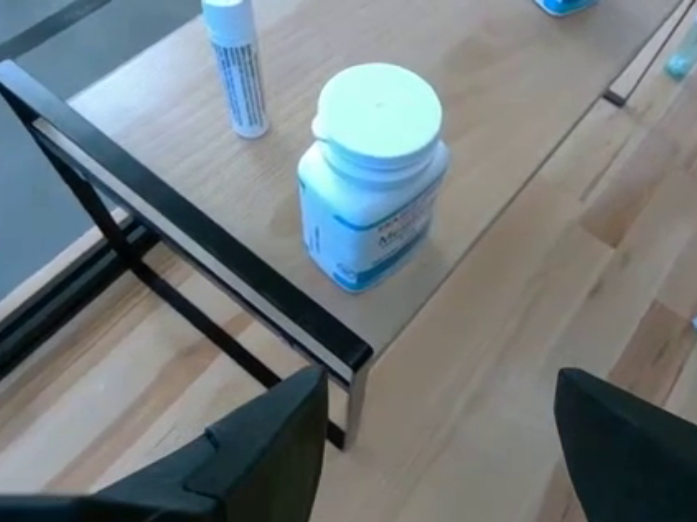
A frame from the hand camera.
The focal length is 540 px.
Is the white-capped translucent bottle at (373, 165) narrow enough to fit between fingers that open to 10 cm?
A) Yes B) No
Answer: A
Is the slim vial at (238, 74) to the right of the white-capped translucent bottle or to the left of it, in the image?
A) left B) right
Answer: A
For reaching the white-capped translucent bottle, does the slim vial go up or down in the picture?
A) down B) up
Answer: A
